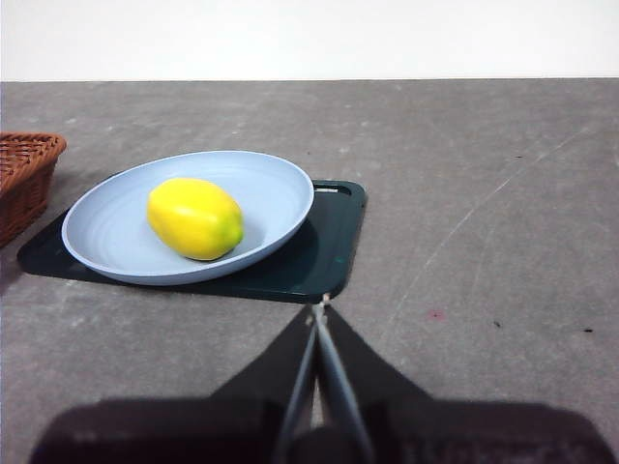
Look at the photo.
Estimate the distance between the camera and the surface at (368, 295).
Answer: Approx. 11.9 inches.
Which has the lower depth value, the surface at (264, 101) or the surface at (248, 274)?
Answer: The surface at (248, 274).
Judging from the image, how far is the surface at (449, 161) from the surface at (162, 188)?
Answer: Approx. 11.5 inches.
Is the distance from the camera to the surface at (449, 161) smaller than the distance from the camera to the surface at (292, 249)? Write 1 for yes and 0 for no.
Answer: 0
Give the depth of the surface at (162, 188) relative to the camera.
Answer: Approx. 12.8 inches.
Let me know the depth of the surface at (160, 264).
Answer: Approx. 13.1 inches.
